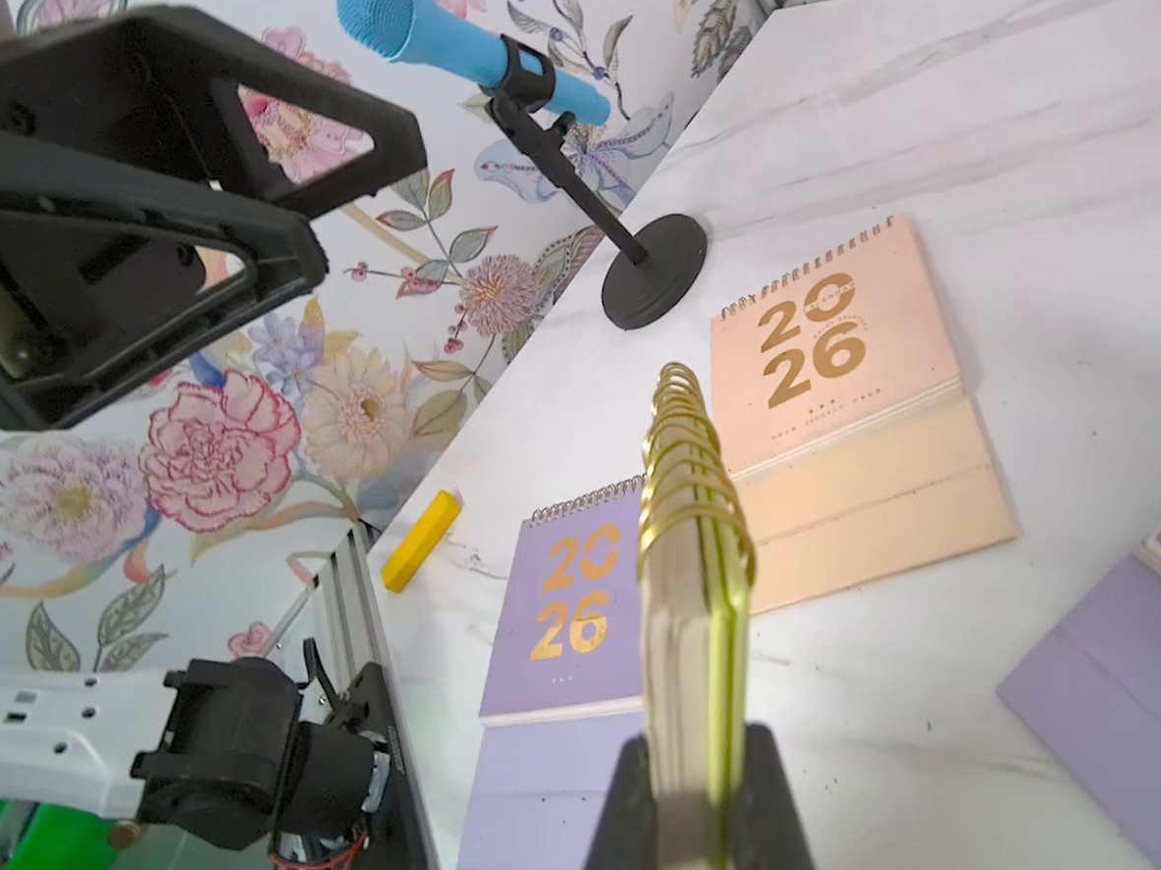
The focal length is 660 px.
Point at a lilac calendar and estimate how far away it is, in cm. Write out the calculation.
Pixel: (565, 652)
Edges: (560, 504), (561, 718)
Apparent span = √((561 - 560)² + (718 - 504)²) = 214 px
Real span ≈ 14.3 cm
Distance = focal length · real span / apparent span = 660 · 14.3 / 214 = 44.1 cm
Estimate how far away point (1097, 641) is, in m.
0.254
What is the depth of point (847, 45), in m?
0.600
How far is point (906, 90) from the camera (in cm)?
51.1
